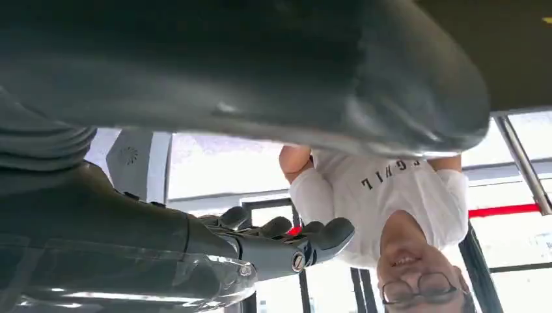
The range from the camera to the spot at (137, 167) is 129.5 cm.
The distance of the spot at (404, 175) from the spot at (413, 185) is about 3.7 cm.
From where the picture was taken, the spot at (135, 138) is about 138.6 cm away.
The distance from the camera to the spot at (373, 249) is 72.3 cm.
